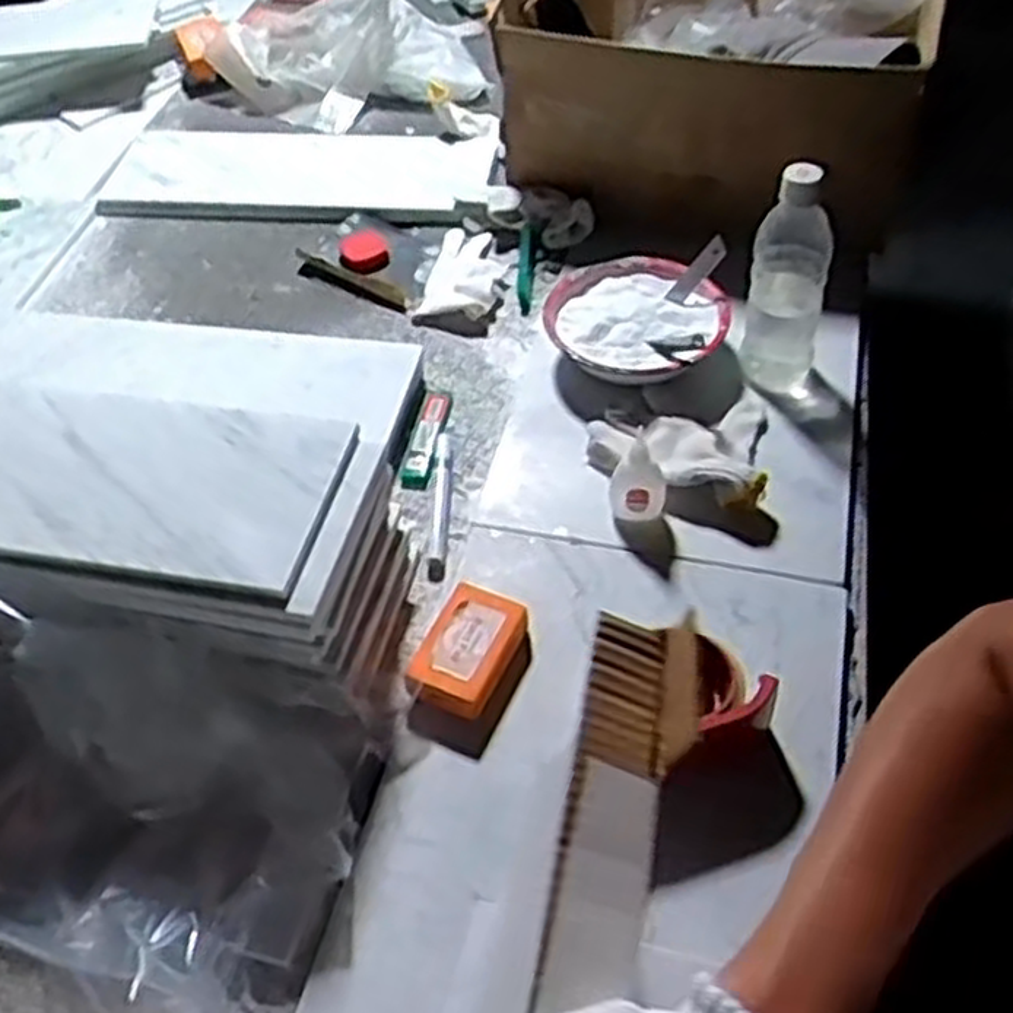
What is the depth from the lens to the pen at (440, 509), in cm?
90.1
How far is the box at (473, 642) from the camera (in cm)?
78.5
